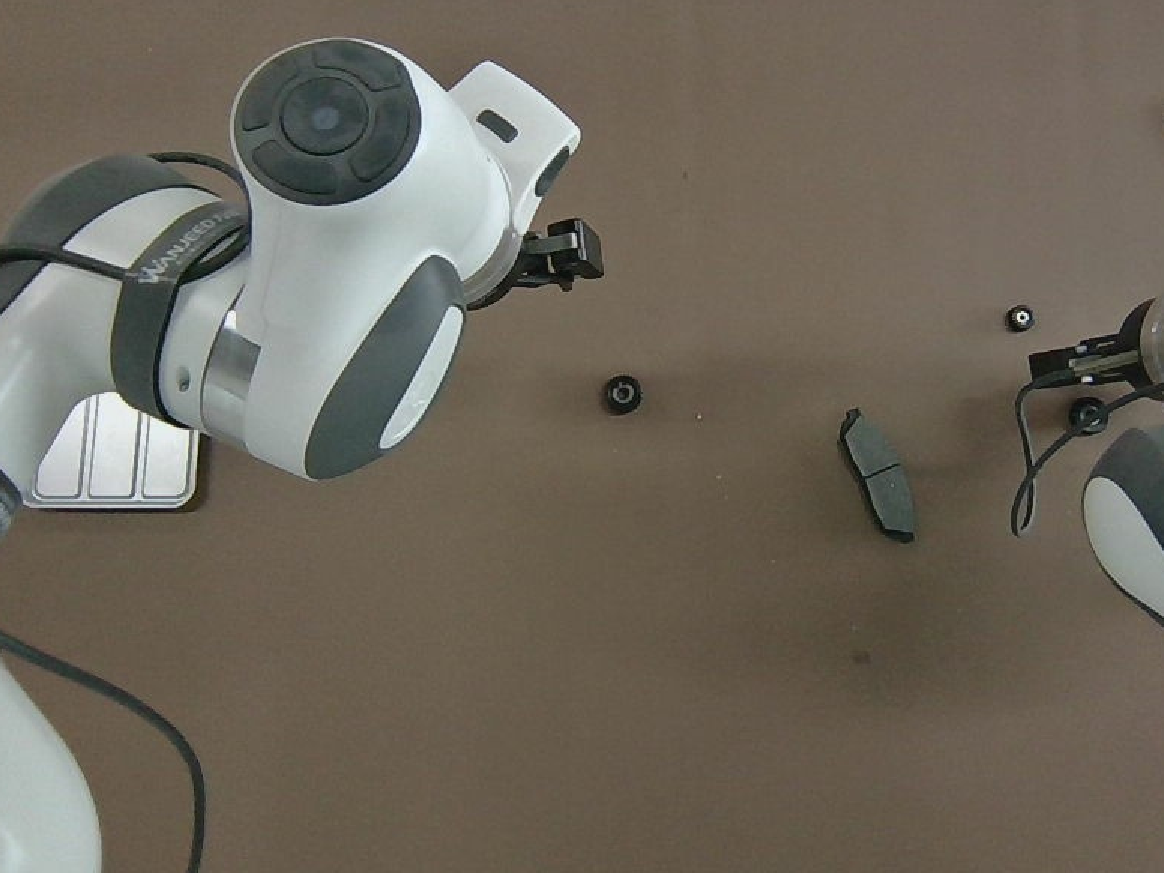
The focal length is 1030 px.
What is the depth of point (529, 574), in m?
0.856
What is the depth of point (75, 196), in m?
0.423
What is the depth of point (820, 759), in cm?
84.4
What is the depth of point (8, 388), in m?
0.407
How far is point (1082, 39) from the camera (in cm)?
92.6
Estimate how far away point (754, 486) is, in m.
0.865
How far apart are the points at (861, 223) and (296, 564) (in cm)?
55.8
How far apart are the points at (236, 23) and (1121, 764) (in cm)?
99.1
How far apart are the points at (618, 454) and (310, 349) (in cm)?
47.6
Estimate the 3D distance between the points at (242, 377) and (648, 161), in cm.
54.4
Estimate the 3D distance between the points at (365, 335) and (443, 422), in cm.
45.6
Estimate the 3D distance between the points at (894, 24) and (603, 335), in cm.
38.5
